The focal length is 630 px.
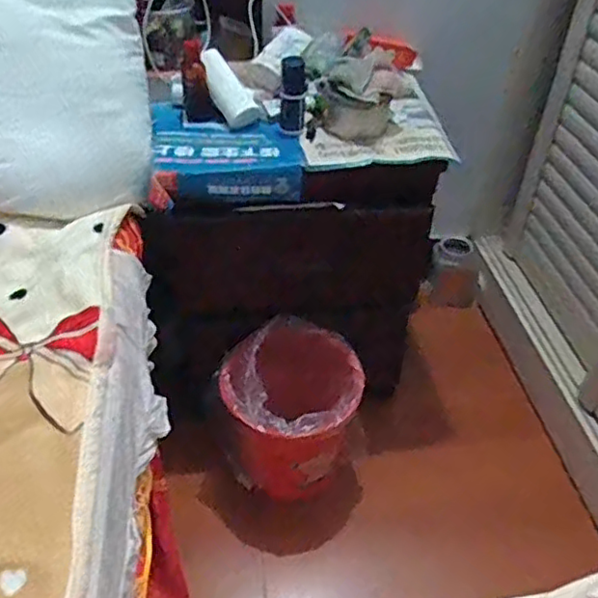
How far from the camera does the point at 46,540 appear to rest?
1.885ft

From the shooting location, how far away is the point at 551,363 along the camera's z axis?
1.267 m

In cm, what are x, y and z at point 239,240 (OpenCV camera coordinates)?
(-9.7, -9.6, 102.9)

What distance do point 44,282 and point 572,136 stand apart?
1.014m

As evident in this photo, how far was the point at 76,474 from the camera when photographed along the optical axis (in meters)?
0.628

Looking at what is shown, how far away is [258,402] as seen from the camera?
1007 mm

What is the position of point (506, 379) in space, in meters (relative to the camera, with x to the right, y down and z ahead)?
(0.445, 0.172, 1.344)

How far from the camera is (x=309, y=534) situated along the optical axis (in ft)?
3.842

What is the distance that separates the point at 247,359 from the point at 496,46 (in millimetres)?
822

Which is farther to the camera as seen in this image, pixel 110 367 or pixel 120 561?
pixel 110 367

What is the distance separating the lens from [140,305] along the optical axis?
2.856 feet

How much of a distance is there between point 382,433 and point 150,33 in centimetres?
81.7

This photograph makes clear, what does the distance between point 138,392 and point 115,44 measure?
474mm

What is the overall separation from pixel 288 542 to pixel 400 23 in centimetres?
108.3

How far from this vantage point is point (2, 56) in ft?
2.574

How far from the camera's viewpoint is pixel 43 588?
54.6 centimetres

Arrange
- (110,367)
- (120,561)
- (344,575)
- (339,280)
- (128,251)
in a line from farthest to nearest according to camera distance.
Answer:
(344,575), (339,280), (128,251), (110,367), (120,561)

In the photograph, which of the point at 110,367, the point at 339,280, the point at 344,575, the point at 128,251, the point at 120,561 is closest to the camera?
the point at 120,561

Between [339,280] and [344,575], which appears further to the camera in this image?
[344,575]

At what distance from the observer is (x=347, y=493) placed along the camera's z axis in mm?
1194

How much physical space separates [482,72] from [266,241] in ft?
2.276

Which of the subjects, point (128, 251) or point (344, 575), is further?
point (344, 575)

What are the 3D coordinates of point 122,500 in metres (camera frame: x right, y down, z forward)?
(-0.196, 0.223, 0.697)
